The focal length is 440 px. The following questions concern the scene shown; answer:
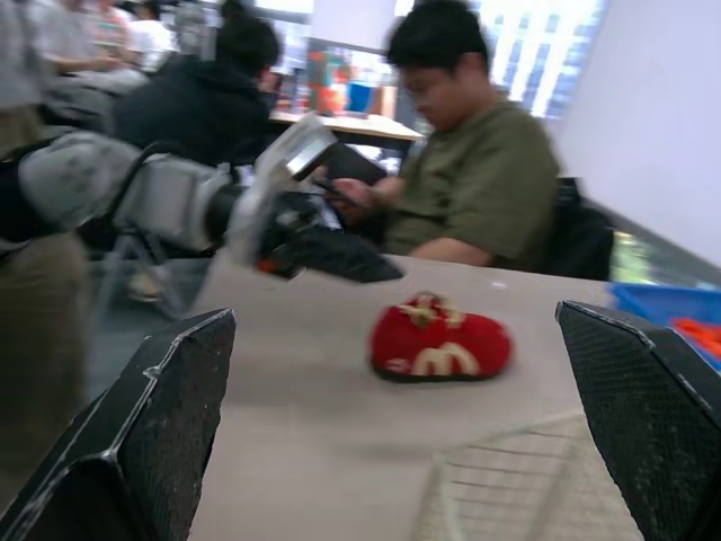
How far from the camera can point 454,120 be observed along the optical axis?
101.3 cm

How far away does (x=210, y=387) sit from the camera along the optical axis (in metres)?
0.087

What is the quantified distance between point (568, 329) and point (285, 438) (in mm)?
274

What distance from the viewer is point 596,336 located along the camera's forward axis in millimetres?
87

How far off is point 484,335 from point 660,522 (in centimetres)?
35.4

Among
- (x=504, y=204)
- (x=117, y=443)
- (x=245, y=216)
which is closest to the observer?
(x=117, y=443)

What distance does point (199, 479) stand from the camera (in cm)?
8.0

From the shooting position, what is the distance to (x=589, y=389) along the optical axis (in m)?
0.090

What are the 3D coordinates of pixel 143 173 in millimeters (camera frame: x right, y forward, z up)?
(-158, 330, 75)

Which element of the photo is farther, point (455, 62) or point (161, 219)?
point (455, 62)

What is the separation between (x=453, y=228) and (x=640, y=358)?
0.829 metres

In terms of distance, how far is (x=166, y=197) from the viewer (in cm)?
32.9

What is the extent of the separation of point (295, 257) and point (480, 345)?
202 mm

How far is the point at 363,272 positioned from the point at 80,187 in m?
0.212

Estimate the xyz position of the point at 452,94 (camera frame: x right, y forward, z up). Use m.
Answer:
(0.213, 0.981, 0.399)

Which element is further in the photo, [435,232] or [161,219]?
[435,232]

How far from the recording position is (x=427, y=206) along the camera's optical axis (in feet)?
3.399

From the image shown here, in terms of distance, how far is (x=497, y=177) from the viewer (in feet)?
2.782

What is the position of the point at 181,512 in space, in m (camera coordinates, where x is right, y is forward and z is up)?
(-0.028, 0.071, -0.038)

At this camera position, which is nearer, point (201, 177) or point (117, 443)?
point (117, 443)

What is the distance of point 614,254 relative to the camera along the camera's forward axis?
2.705 feet

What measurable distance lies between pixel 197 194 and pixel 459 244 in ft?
1.968

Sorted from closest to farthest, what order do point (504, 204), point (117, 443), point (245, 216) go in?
point (117, 443) < point (245, 216) < point (504, 204)
